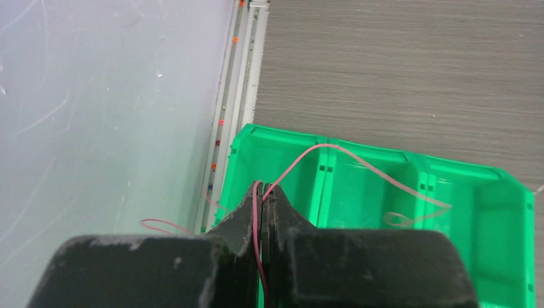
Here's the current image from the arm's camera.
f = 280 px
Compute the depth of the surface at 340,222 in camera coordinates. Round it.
About 0.40 m.
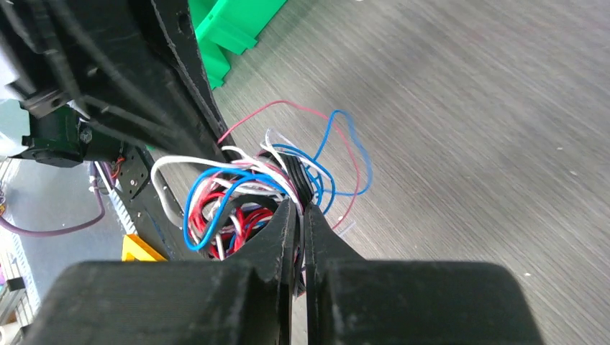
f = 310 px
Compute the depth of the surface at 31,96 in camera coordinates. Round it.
About 0.14 m.
